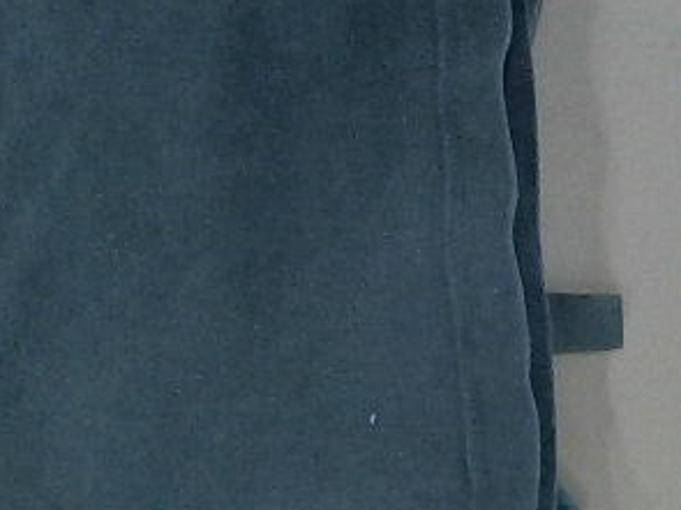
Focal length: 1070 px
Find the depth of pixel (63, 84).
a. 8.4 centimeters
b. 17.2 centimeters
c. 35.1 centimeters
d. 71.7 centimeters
c
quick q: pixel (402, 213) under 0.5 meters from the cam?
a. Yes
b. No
a
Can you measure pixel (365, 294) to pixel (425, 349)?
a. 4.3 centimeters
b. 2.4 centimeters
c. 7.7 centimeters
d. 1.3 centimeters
b
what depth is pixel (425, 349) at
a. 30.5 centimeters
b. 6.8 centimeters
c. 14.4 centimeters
a
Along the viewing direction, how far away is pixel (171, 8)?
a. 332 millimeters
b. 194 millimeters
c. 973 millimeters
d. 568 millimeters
a
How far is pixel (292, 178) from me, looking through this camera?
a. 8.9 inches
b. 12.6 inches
b
